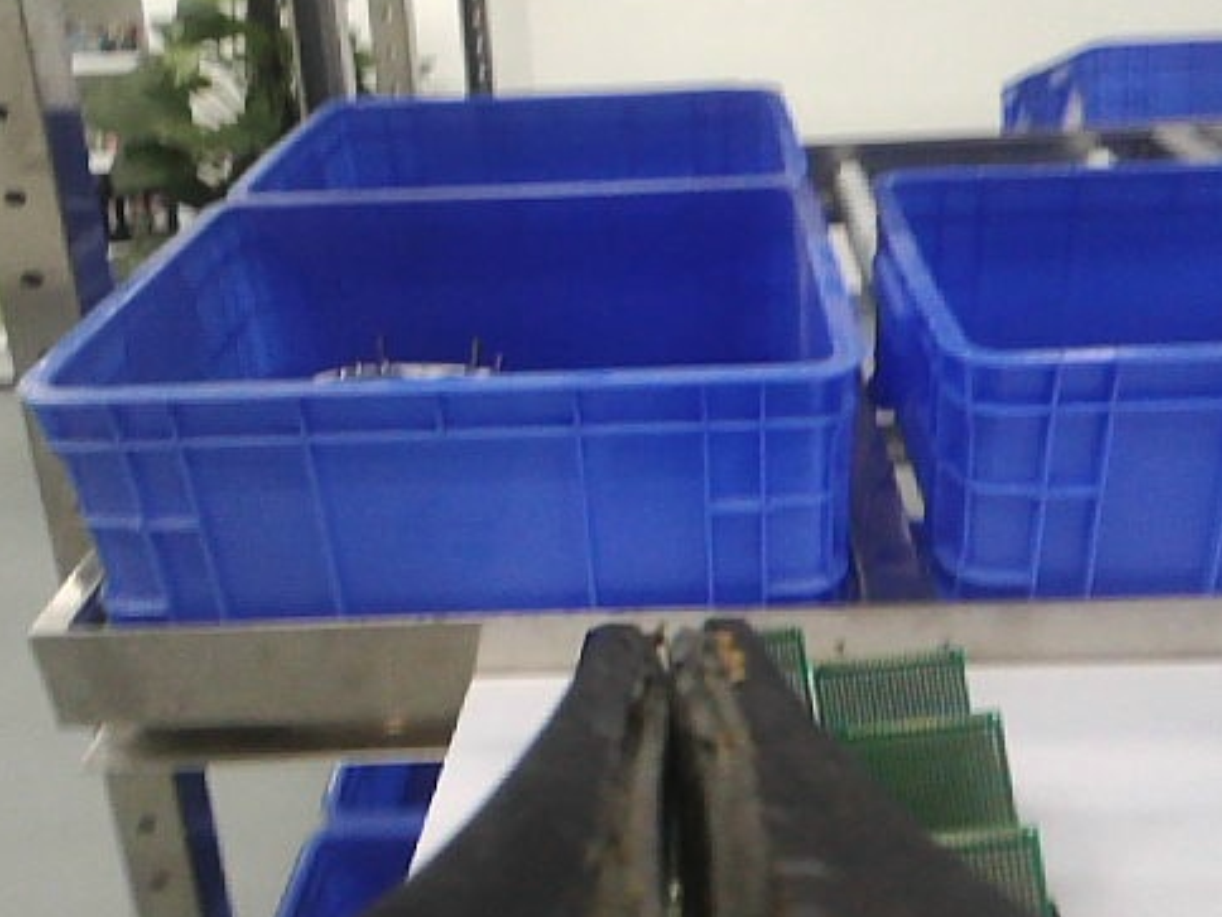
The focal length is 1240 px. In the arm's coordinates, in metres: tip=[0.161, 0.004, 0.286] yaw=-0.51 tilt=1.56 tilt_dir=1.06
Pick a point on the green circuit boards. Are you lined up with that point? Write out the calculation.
Green circuit boards: at (930, 764)
Spot straight below the gripper: below the image
Gap right in the image ≈ 0.097 m
Gap up in the image ≈ 0.275 m
Image right, in the arm's axes = (cos(yaw), sin(yaw)) = (cos(-0.51), sin(-0.51)) = (0.873, -0.488)
Image up, in the arm's axes = (-sin(yaw), cos(yaw)) = (0.488, 0.873)
Move = gap right · image right + gap up · image up = 0.097 · (0.873, -0.488) + 0.275 · (0.488, 0.873) = (0.219, 0.193) m
Target = tip + move = (0.161, 0.004) + (0.219, 0.193) = (0.380, 0.197) m
Distance to move = √(0.219² + 0.193²) = 0.292 m
Lined up (within 0.02 m)? 0.292 ≥ 0.02, so no
